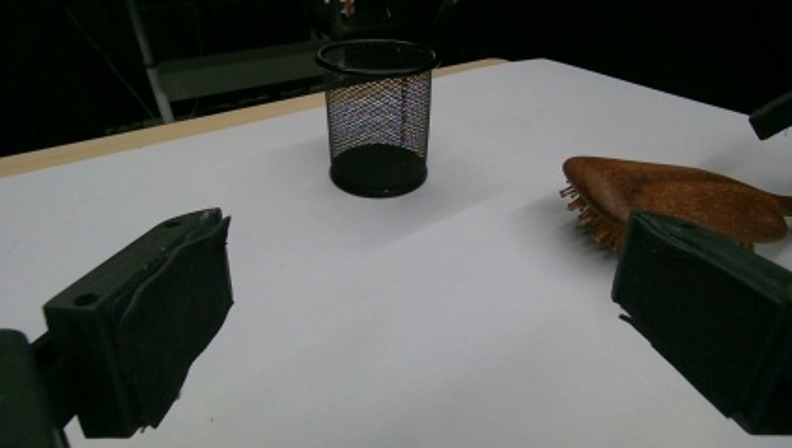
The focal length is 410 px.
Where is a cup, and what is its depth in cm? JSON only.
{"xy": [376, 116], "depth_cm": 27.9}
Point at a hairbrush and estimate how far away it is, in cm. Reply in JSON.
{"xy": [673, 191], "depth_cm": 24.5}
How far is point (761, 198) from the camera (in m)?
0.26
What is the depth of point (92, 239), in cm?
27.0
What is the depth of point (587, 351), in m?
0.21
